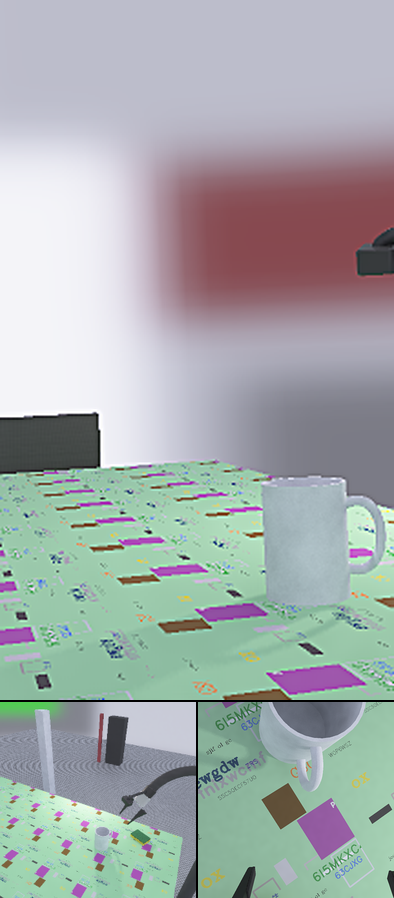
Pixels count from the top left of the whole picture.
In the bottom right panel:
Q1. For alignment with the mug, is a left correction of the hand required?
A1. Yes

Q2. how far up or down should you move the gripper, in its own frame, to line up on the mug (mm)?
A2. Up 38 mm

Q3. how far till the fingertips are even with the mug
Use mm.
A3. 204 mm

